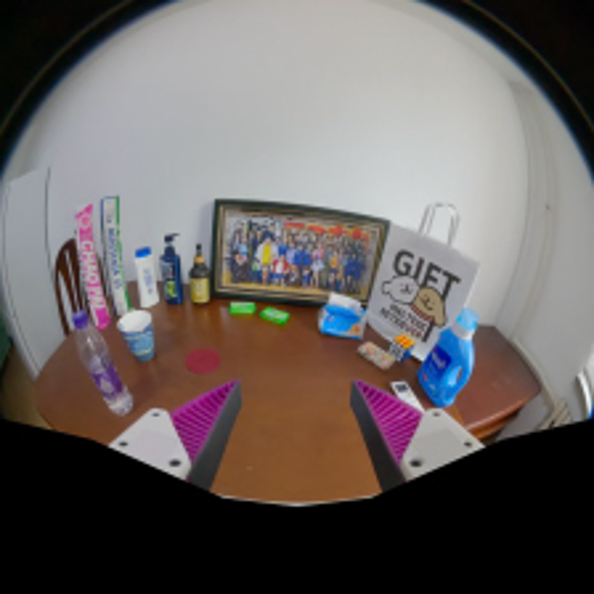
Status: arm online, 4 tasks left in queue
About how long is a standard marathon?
A standard marathon is about 42.2 kilometres long.
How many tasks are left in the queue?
There are 4 tasks left in the queue.
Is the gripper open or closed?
Open
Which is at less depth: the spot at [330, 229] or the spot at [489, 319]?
The spot at [330, 229]
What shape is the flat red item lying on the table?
Round
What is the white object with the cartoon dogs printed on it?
A gift bag
